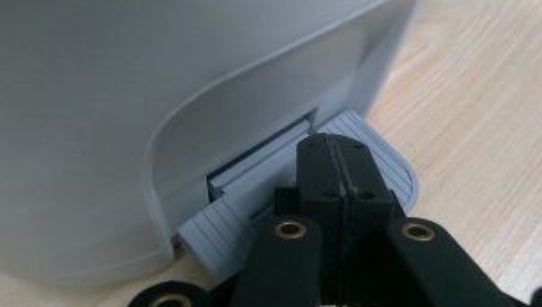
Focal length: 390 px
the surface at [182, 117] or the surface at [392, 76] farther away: surface at [392, 76]
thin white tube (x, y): Thin white tube not found
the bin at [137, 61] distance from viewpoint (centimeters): 5.0
